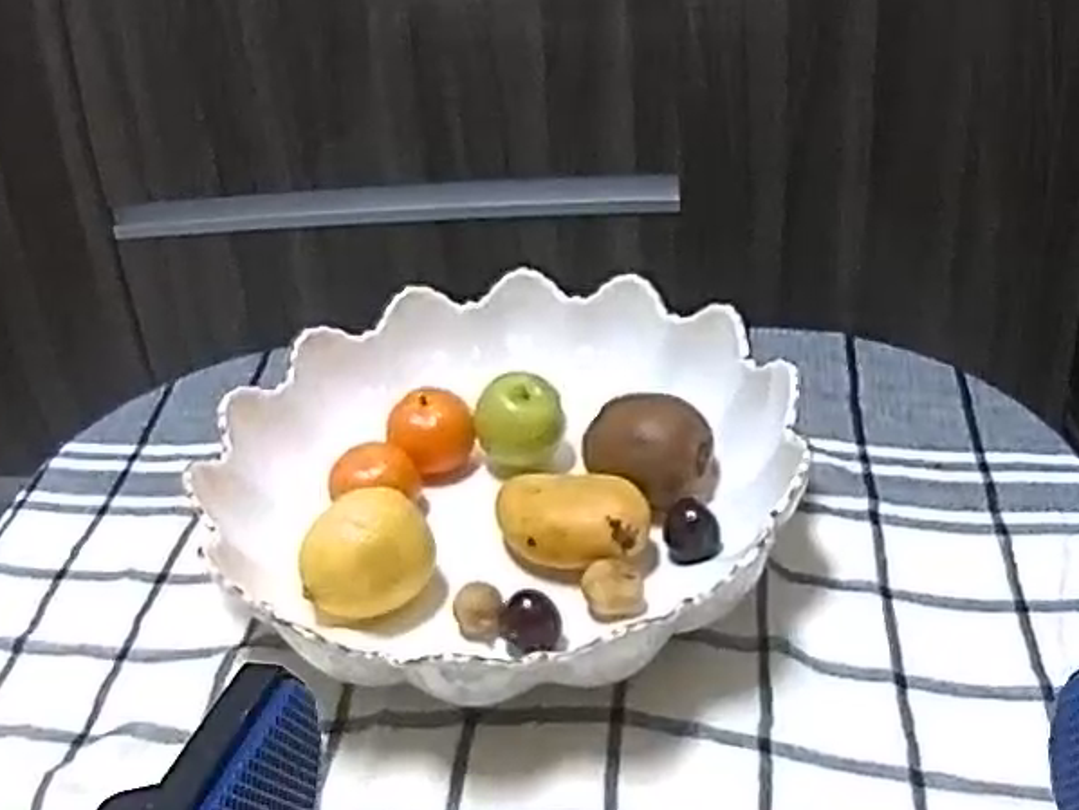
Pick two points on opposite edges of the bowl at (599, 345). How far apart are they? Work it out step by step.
Physical span: about 27.5 cm
Edge pixels: (197, 539), (800, 437)
Span in the image = sqrt((800 - 197)^2 + (539 - 437)^2) = 612 px
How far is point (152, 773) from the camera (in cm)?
40.0
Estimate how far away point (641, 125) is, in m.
1.004
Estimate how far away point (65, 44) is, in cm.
93.5
